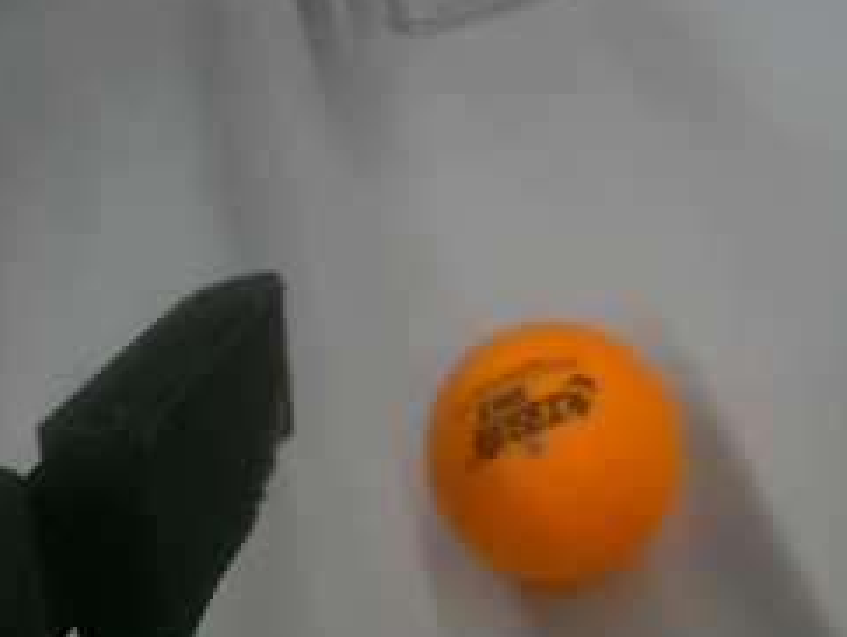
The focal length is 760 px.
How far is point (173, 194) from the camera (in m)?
0.193
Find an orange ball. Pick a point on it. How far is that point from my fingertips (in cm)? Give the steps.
Where the fingertips would meet: pixel (565, 321), depth ≈ 11.2 cm
Orange ball: pixel (551, 439), depth ≈ 10.2 cm
Forward = object depth - fingertip depth = 10.2 - 11.2 = -1.0 cm
Right of the fingertips ≈ -0.3 cm
Down from the fingertips ≈ 1.5 cm
Distance = √(forward² + right² + down²) = √((-1.0)² + (-0.3)² + 1.5²) = 1.8 cm
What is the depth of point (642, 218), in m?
0.172
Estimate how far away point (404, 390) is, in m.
0.154
